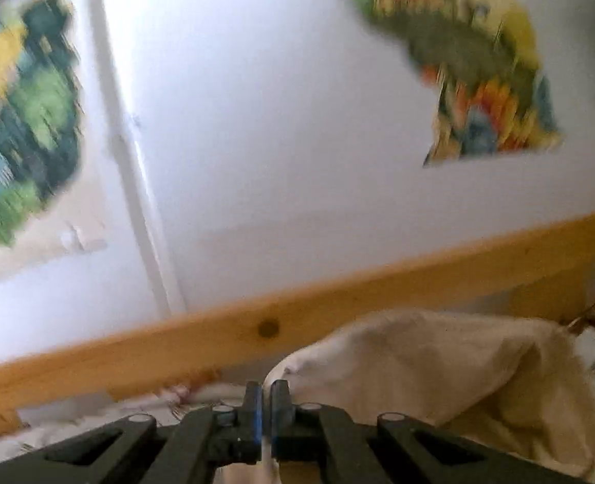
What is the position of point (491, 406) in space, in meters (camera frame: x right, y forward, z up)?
(0.156, 0.257, -0.121)

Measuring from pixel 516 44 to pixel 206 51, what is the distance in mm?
408

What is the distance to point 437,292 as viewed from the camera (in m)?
0.37

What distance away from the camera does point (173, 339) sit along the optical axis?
34.4 centimetres

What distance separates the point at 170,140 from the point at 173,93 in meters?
0.05

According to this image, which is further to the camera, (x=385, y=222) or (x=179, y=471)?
(x=385, y=222)

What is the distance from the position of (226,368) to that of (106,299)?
160mm

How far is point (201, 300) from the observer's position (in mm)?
401

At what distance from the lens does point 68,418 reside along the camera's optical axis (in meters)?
0.32

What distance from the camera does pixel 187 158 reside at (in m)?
0.39

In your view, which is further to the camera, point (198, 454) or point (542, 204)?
point (542, 204)

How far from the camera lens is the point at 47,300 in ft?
1.24

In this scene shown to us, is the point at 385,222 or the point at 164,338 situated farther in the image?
the point at 385,222

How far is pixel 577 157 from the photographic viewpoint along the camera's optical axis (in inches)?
17.78

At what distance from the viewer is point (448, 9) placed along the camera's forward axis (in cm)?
41.1

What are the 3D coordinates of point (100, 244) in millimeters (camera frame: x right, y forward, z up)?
(-212, 383, 3)

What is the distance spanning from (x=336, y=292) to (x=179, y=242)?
0.17m

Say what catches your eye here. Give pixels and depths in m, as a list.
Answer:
- wooden bed rail (211, 348): 0.346 m
